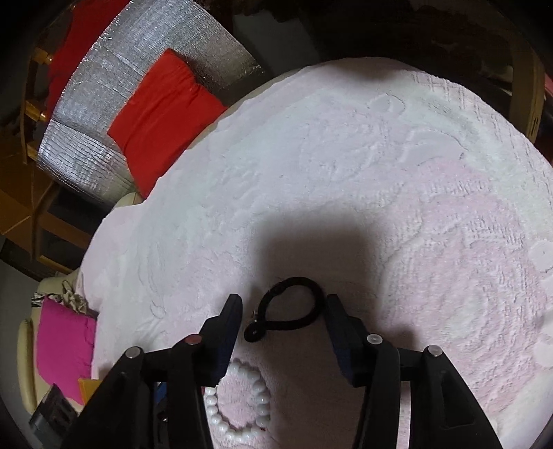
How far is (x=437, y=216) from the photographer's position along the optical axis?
102mm

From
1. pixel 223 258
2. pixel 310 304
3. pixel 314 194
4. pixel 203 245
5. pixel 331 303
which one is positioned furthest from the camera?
pixel 203 245

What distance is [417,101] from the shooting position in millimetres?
136

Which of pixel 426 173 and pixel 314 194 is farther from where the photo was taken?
pixel 314 194

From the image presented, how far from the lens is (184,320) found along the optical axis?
18.7 cm

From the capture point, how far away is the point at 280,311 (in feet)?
0.455

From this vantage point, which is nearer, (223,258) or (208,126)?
(223,258)

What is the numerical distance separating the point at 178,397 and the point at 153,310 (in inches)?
8.94

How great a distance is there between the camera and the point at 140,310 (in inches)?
9.93

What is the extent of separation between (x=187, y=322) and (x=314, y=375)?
0.437ft

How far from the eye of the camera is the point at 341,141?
166 mm

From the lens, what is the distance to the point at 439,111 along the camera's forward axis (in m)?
0.120

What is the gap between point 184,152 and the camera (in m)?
0.420

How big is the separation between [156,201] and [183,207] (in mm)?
169

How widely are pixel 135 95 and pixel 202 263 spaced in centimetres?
75.7

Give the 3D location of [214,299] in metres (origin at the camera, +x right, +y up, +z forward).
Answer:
(-0.057, -0.050, 0.175)

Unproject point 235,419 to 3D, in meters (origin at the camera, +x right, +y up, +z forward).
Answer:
(-0.035, -0.136, 0.119)

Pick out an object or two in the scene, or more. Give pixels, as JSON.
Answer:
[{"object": "white bracelet", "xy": [238, 397]}, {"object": "magenta cushion", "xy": [65, 345]}]
